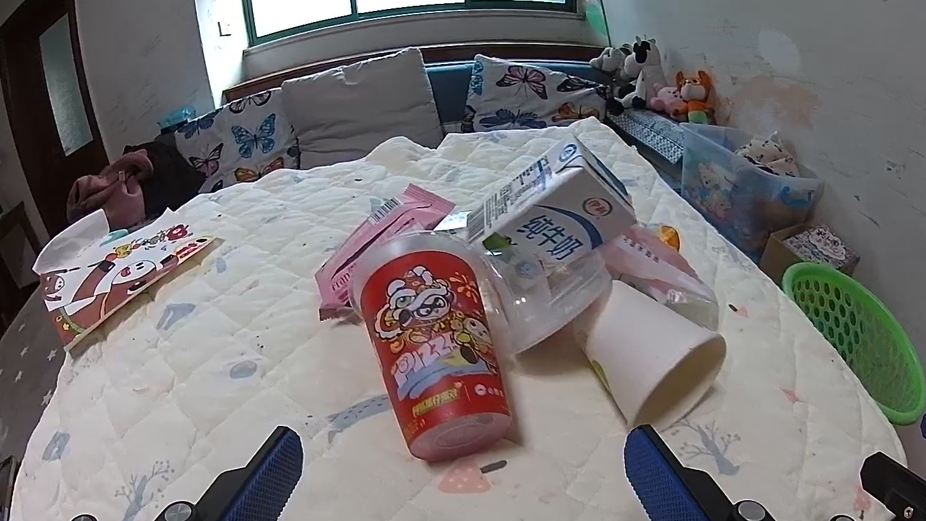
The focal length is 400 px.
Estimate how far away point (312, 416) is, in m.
0.243
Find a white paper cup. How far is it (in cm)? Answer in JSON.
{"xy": [652, 353], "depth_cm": 19.0}
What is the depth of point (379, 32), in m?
1.798
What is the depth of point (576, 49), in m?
1.694
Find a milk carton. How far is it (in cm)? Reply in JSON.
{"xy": [555, 217], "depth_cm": 24.3}
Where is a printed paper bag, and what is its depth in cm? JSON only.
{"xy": [118, 276], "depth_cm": 38.3}
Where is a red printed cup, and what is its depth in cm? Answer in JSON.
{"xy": [439, 347], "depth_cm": 19.7}
